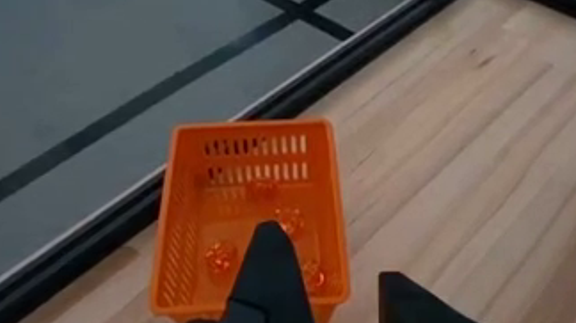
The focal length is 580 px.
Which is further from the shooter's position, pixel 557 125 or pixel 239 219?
pixel 557 125

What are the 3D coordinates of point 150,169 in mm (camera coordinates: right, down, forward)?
(-384, 26, 1678)

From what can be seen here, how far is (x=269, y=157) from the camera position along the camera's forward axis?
1.449ft

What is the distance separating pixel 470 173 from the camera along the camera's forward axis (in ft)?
1.506

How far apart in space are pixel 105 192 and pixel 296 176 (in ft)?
4.190

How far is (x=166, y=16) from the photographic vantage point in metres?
2.245

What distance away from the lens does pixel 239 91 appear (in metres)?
1.911

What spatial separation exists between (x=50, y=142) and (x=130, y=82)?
0.334m

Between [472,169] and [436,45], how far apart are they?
175mm

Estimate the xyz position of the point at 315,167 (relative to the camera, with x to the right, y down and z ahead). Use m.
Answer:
(0.022, 0.005, 0.437)

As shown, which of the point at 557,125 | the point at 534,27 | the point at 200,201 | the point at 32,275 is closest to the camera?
the point at 32,275

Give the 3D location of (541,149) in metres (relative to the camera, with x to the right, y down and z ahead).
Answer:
(0.216, -0.010, 0.472)

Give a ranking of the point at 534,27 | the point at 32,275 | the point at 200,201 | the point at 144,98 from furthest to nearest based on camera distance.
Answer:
the point at 144,98
the point at 534,27
the point at 200,201
the point at 32,275

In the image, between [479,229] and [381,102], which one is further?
[381,102]

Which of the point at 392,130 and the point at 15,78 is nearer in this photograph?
the point at 392,130

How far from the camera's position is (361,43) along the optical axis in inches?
22.23

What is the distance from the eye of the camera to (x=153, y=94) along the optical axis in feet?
6.304

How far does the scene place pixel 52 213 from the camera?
1.582 m

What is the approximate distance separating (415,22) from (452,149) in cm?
18.3

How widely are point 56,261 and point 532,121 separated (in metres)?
0.401

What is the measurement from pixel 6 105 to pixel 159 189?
167.2 centimetres

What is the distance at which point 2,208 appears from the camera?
1608 millimetres

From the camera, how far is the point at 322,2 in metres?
2.275
